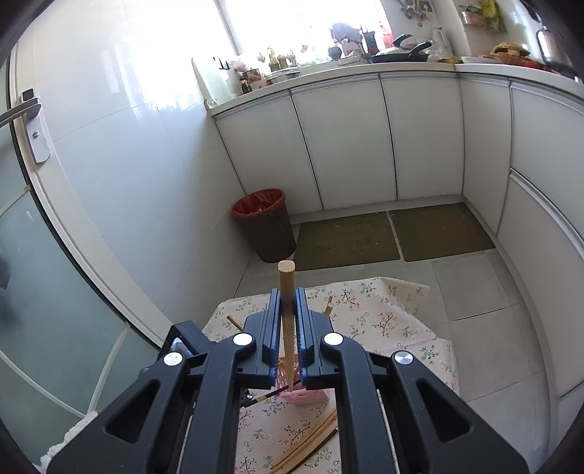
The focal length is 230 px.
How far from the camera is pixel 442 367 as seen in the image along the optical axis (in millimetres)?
303

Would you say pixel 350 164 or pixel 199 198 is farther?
pixel 350 164

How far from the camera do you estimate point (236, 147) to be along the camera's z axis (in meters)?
1.058

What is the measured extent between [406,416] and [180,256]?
80.4 centimetres

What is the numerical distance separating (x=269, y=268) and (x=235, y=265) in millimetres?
167

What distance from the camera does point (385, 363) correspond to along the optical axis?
6.6 centimetres

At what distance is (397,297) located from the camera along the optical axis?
0.528 metres

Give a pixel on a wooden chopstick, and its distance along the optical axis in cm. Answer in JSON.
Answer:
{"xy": [287, 291], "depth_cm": 10.5}

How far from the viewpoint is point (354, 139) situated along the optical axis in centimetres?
93.0

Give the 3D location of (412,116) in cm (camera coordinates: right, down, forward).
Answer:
(55.8, -56.4, 78.9)

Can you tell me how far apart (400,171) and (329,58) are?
0.935 metres

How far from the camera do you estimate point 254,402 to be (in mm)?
251

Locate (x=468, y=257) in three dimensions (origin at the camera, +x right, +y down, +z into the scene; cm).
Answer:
(78.7, 7.1, 74.8)

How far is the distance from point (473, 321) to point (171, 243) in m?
1.086

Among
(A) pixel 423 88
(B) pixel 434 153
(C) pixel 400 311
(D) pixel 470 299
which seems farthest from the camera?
(B) pixel 434 153

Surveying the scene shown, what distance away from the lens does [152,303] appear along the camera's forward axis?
0.461 meters

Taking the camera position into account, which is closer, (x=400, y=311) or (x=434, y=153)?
(x=400, y=311)

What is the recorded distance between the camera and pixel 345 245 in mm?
1062
